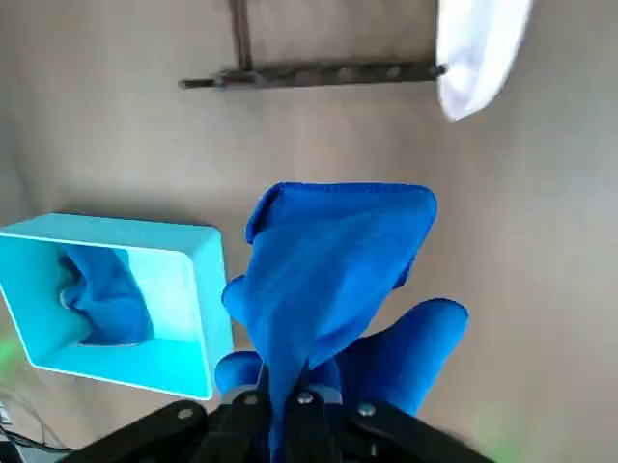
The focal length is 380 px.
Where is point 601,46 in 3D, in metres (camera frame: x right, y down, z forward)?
(0.282, -0.181, 0.361)

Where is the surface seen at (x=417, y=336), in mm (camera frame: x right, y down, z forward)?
(42, 40, 146)

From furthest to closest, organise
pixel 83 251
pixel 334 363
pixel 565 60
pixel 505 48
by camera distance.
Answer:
1. pixel 83 251
2. pixel 565 60
3. pixel 505 48
4. pixel 334 363

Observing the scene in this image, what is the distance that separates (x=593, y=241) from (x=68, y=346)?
78.7 centimetres

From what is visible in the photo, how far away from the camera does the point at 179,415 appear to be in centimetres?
10.1

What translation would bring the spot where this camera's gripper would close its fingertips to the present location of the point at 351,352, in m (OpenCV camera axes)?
(0.026, -0.004, 0.003)

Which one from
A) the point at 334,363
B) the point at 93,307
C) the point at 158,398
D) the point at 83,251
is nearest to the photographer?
the point at 334,363

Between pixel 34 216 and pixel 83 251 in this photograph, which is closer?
pixel 83 251

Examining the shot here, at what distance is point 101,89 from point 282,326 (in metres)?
0.497

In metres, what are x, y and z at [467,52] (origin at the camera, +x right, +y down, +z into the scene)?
(0.132, -0.152, 0.312)

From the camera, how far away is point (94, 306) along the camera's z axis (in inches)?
23.30

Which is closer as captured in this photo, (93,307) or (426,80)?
(426,80)

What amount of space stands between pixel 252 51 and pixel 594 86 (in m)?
0.363

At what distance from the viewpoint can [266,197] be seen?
0.639ft

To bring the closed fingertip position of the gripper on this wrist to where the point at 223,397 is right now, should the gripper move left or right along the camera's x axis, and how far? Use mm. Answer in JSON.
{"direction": "left", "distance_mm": 19}

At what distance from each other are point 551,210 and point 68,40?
0.630 meters

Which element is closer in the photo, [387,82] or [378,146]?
[387,82]

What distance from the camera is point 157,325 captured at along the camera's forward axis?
63.7 centimetres

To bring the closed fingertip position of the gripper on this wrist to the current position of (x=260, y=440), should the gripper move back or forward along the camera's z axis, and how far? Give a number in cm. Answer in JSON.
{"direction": "back", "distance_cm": 5.7}

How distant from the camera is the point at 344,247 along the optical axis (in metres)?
0.155

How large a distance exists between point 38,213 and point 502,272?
27.63 inches

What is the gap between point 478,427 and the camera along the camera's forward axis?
22.93 inches

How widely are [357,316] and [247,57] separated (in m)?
0.383

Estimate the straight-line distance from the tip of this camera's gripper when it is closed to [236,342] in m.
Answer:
0.485

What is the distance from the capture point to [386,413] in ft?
0.328

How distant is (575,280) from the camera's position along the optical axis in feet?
1.498

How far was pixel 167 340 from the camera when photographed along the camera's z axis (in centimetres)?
63.7
